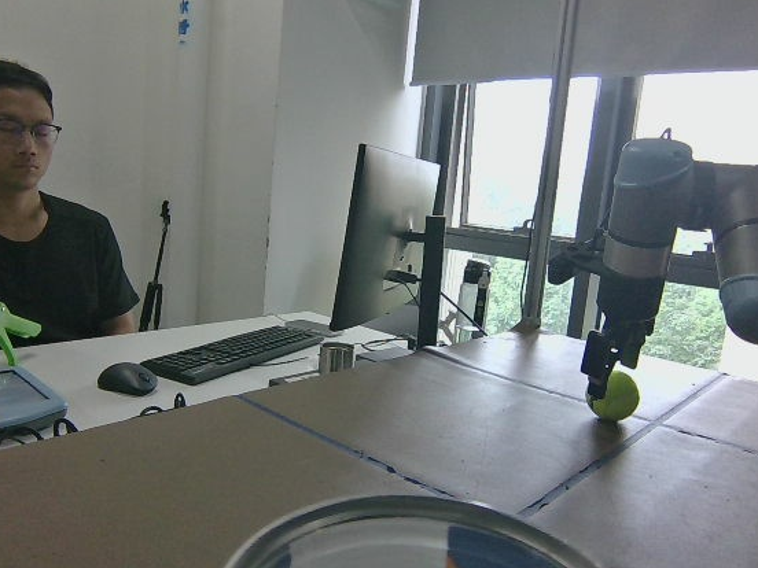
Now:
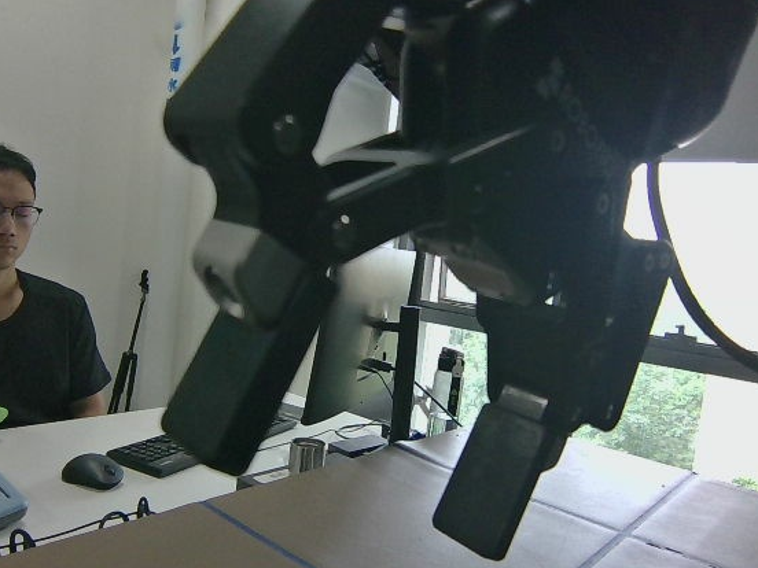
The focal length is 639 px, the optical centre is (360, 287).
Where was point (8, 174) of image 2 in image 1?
[25, 92]
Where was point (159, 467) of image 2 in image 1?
[192, 375]
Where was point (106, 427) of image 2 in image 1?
[138, 342]
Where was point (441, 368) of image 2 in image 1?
[467, 280]
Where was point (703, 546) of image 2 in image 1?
[736, 434]
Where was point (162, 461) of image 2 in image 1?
[194, 370]
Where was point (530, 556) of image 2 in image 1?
[563, 441]
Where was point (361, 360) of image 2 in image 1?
[387, 271]
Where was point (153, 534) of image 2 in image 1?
[190, 420]
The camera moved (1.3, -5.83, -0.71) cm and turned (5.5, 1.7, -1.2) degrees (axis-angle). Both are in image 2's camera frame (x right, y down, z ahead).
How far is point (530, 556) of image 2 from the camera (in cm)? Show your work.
Match in image 1: (563, 441)
Lens distortion: small
Corrected for the turn = (563, 441) rotated by (-5.5, -1.7, 1.2) degrees = (544, 510)
Disparity in y = 510 − 556 = -46 px
Pixels from centre = 510 − 287 = 223 px
Depth = (focal length × move down − pixels from centre × move ahead) ÷ disparity = (639 × (-5.83) − 223 × (-0.71)) ÷ (-46) = (-3725.37 − (-158.33)) ÷ (-46) = -3567.04 ÷ (-46) = 77.5 cm
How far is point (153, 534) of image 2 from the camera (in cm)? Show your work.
Match in image 1: (190, 420)
Lens distortion: small
Corrected for the turn = (190, 420) rotated by (-5.5, -1.7, 1.2) degrees = (161, 483)
Disparity in y = 483 − 534 = -51 px
Pixels from centre = 483 − 287 = 196 px
Depth = (focal length × move down − pixels from centre × move ahead) ÷ disparity = (639 × (-5.83) − 196 × (-0.71)) ÷ (-51) = (-3725.37 − (-139.16)) ÷ (-51) = -3586.21 ÷ (-51) = 70.3 cm
